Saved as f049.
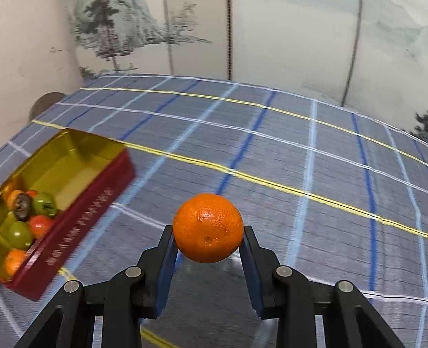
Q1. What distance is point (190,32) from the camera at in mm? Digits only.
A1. 870

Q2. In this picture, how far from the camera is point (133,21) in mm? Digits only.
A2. 984

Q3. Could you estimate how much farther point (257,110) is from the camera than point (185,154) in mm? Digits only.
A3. 100

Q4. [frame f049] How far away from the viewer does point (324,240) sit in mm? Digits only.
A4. 203

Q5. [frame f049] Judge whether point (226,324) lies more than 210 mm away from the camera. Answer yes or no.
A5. no

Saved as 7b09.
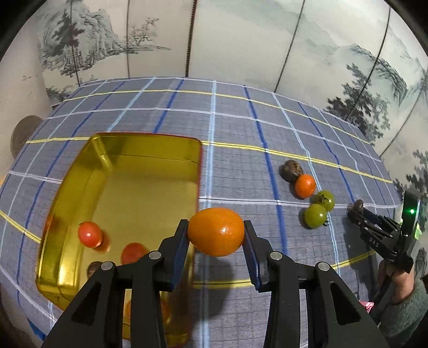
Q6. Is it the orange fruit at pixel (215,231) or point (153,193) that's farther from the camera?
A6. point (153,193)

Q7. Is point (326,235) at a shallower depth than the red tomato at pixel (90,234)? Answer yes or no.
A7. no

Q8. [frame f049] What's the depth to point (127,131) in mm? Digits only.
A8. 365

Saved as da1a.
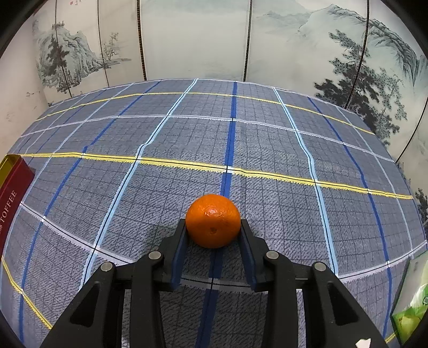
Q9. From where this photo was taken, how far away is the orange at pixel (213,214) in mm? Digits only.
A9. 99

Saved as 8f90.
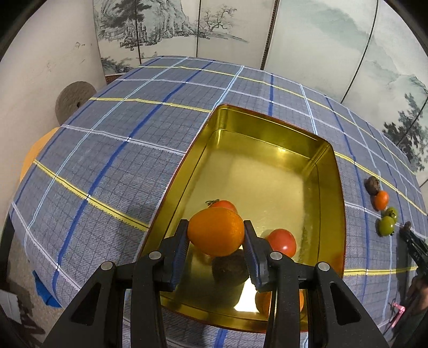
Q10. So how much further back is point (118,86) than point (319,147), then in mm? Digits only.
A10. 127

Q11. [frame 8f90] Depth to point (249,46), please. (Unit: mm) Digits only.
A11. 638

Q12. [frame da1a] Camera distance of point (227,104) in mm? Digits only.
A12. 273

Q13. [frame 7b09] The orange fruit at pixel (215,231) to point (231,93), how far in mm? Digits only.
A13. 437

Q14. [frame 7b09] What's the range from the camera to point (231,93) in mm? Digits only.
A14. 426

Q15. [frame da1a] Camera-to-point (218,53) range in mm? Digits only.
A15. 557

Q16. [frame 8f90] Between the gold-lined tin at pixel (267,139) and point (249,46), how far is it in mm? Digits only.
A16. 768

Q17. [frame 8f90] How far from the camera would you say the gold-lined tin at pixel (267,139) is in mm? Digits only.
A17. 233

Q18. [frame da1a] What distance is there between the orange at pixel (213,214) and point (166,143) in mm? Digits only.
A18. 130

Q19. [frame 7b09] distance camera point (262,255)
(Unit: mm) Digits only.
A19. 78

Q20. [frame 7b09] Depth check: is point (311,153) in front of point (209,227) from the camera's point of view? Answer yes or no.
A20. no

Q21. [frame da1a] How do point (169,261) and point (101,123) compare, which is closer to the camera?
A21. point (169,261)

